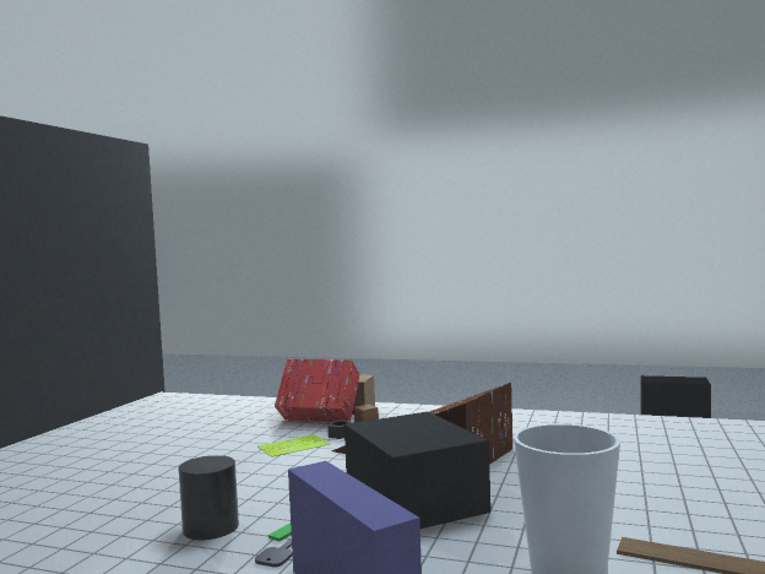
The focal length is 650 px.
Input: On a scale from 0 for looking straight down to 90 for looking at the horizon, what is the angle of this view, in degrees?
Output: 86
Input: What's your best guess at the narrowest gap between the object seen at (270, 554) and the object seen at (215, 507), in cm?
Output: 5.7
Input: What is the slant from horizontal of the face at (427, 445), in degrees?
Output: 2
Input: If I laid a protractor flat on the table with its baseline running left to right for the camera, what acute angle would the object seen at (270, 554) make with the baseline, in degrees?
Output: 68
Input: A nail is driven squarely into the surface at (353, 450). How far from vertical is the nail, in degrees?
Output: 90
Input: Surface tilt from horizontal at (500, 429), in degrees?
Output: 90
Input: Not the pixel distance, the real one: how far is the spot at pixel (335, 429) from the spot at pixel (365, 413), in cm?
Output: 6.5
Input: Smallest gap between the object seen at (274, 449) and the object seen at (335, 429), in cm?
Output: 1.0
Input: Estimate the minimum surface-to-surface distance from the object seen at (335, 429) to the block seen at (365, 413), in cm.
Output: 2.8
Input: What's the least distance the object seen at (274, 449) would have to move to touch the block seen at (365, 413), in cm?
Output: 7.2
